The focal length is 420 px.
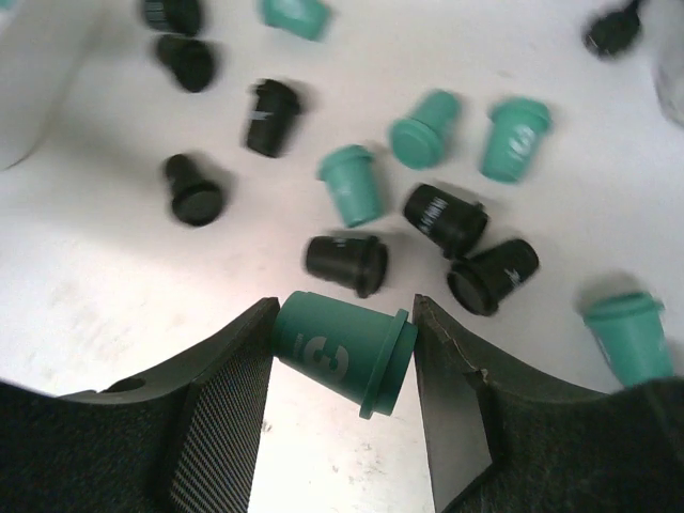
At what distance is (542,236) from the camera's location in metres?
0.250

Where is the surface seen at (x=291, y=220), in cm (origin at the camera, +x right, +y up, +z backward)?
(-3.5, 2.5, -27.5)

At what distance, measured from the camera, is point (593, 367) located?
22.9 cm

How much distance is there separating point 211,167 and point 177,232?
0.051m

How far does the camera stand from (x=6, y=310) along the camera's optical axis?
0.289m

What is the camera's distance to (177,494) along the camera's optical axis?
0.071 m

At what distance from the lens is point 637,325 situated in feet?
0.662

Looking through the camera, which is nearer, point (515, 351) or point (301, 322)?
point (301, 322)

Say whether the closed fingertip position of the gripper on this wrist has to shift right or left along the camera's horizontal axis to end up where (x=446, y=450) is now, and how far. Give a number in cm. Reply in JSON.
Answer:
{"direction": "right", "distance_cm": 3.0}

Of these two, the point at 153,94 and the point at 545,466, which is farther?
the point at 153,94

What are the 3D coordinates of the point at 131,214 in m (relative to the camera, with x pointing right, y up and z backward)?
(-0.150, 0.031, -0.293)

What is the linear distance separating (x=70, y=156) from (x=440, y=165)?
0.891 ft

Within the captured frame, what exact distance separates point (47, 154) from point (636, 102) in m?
0.413

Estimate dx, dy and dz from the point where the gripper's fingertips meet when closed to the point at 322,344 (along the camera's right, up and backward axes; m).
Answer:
(-0.001, -0.008, 0.020)

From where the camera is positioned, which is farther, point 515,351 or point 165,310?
point 165,310

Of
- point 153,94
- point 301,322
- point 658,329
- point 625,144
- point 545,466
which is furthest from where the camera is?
point 153,94

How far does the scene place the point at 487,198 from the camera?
260mm

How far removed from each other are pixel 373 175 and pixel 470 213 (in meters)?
0.062

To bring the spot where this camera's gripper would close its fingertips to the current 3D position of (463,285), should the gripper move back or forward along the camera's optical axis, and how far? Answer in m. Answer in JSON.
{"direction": "forward", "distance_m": 0.079}

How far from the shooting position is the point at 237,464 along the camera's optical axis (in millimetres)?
100

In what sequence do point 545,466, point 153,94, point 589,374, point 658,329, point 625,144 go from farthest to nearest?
point 153,94, point 625,144, point 589,374, point 658,329, point 545,466

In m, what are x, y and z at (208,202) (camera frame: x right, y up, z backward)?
(-0.086, 0.036, -0.264)

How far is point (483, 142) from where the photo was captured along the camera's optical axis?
0.884 ft

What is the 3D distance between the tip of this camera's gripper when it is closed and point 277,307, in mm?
19

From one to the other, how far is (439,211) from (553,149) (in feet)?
0.307

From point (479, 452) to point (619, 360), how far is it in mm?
178

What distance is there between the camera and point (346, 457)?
0.236m
